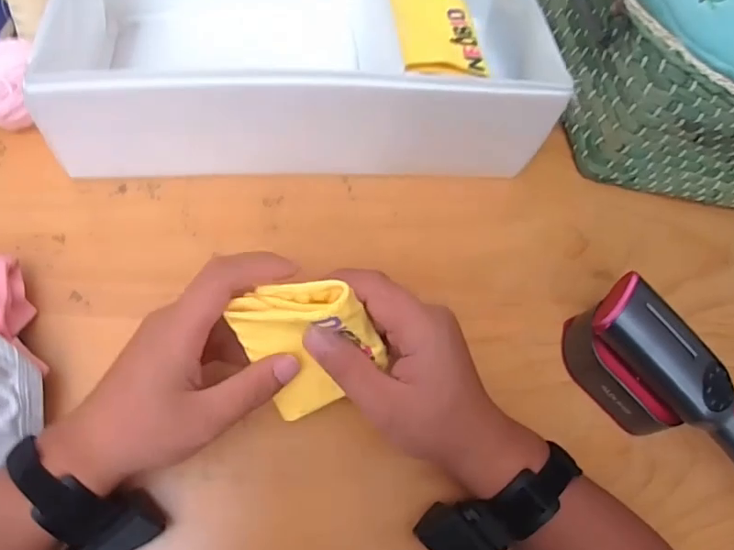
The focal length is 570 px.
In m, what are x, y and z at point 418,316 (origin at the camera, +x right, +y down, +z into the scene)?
(0.027, 0.022, 0.299)

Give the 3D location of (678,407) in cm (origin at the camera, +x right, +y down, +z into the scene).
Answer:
(22.3, 9.3, 34.9)

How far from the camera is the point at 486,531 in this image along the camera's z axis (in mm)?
319

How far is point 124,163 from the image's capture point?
38.9cm

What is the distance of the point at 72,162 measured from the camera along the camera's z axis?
0.38 meters

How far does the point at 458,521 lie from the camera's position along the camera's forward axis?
0.32 meters

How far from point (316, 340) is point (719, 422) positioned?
0.960 ft

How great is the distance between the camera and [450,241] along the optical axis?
43.8 centimetres

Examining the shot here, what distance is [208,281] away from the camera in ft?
0.92

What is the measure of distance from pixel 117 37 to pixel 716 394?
0.58m

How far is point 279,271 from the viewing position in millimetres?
303

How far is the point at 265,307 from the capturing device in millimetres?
295

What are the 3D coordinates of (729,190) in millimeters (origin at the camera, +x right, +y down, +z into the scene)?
(360, -75, 466)

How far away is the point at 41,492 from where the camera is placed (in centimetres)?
24.7
